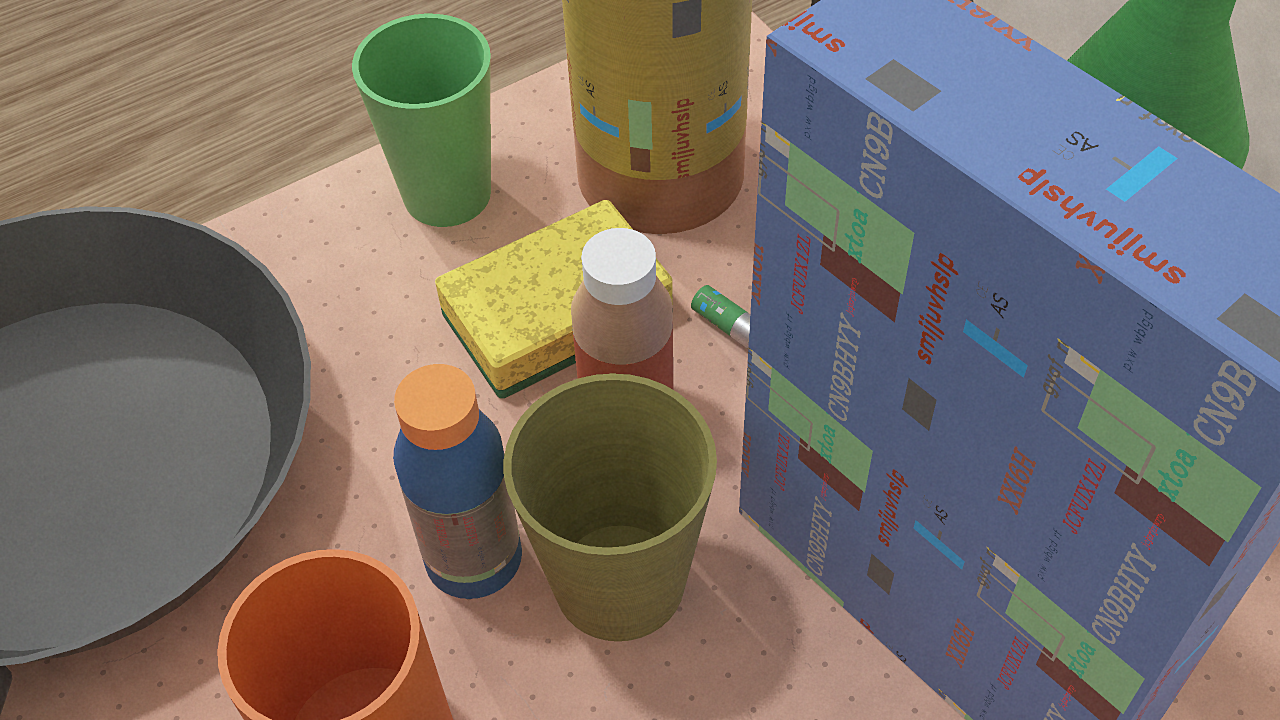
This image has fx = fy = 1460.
[request] please estimate depth for the cup at (612, 494)
In millimeters, please.
[reply] ~625 millimetres.
[request] camera distance: the surface at (103, 171) less than the bottle at (455, 483)? (Y/N)
[reply] N.
[request] If I'm looking through this camera, how far away is the sponge at (525, 300) (millimeters)?
[reply] ~686 millimetres.
[request] For this image, is the camera closer to the surface at (660, 333) or not, when compared with the surface at (940, 31)? (Y/N)
[reply] N.
[request] How far apart are the sponge at (525, 300) and the cup at (612, 494) in real space, point to point (millimeters)?
[reply] ~113 millimetres.
[request] How far away from the viewer does the surface at (855, 233) sit (millimeters)?
[reply] ~449 millimetres.
